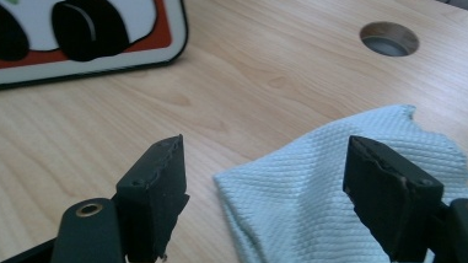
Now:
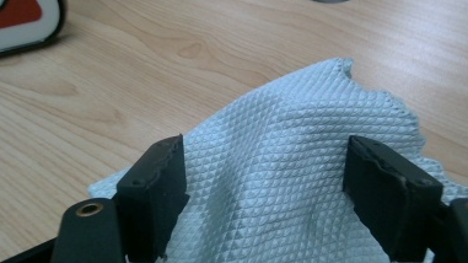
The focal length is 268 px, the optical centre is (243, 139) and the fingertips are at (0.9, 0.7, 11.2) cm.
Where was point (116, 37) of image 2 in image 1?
[218, 64]
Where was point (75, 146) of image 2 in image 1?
[191, 145]
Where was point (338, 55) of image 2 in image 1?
[399, 101]
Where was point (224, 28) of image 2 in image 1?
[304, 67]
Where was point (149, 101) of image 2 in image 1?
[246, 117]
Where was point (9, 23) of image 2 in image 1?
[147, 47]
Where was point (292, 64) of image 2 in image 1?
[360, 103]
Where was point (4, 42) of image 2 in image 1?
[140, 60]
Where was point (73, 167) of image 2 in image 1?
[190, 160]
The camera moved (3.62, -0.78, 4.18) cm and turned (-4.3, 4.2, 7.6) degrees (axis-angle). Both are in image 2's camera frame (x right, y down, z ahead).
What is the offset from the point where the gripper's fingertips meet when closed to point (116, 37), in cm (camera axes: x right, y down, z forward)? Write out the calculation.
In image 1: (218, 64)
Lens distortion: small
Without the rotation = (218, 64) rotated by (4.3, -4.2, -7.6) degrees = (186, 46)
Parallax in x = 186 − 116 = 70 px
Pixels from centre = 186 − 243 = -57 px
Depth = (focal length × move right − pixels from centre × move ahead) / parallax = (268 × 3.62 − (-57) × 4.18) / 70 = (970.16 − (-238.26)) / 70 = 1208.42 / 70 = 17.3 cm
Right of the camera ≈ -8.3 cm
Down from the camera ≈ -6.7 cm
Offset = (right, down, depth) − fingertips = (-8.3, -6.7, 17.3) − (0.9, 0.7, 11.2) = (-9.2, -7.4, 6.1) cm
Between the fingers? no
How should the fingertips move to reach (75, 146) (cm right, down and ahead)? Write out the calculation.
In image 1: (191, 145)
Lens distortion: small
Without the rotation = (191, 145) rotated by (4.3, -4.2, -7.6) degrees = (170, 133)
Parallax in x = 170 − 75 = 95 px
Pixels from centre = 170 − 243 = -73 px
Depth = (focal length × move right − pixels from centre × move ahead) / parallax = (268 × 3.62 − (-73) × 4.18) / 95 = (970.16 − (-305.14)) / 95 = 1275.3 / 95 = 13.4 cm
Right of the camera = (x − centre x) × depth / focal length = (75 − 243) × 13.4 / 268 = -8.4 cm
Down from the camera = (y − centre y) × depth / focal length = (146 − 139) × 13.4 / 268 = 0.3 cm
Offset = (right, down, depth) − fingertips = (-8.4, 0.3, 13.4) − (0.9, 0.7, 11.2) = (-9.3, -0.4, 2.2) cm
Between the fingers? no
